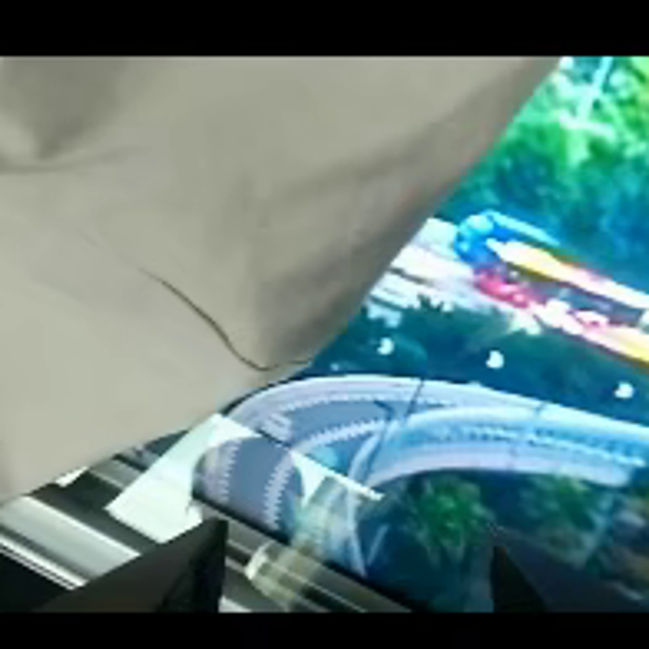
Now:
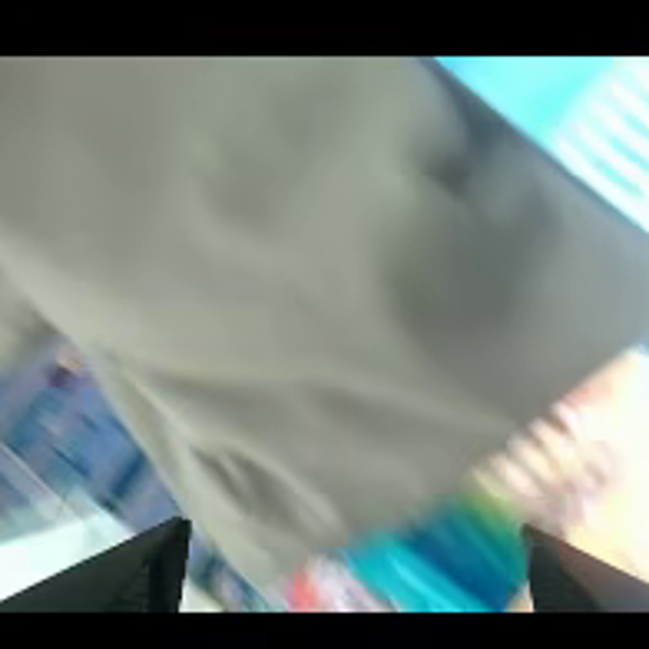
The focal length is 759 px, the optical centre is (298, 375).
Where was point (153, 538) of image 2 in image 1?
on the gripper
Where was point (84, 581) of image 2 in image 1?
on the gripper
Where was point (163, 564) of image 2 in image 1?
on the gripper
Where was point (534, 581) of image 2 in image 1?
on the gripper
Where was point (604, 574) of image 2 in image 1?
on the gripper
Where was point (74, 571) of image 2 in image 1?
on the gripper
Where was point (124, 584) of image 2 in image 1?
on the gripper
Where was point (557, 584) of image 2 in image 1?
on the gripper
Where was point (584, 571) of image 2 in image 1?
on the gripper
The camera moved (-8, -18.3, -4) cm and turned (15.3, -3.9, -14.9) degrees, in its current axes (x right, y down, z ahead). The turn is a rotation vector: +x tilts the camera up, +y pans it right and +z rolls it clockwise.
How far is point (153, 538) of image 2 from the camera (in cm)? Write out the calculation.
In image 1: it moves with the camera, so can't triangulate
Depth by eye: about 17.6 cm
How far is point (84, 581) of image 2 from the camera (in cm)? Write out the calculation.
In image 1: it moves with the camera, so can't triangulate
Depth by eye: about 14.7 cm
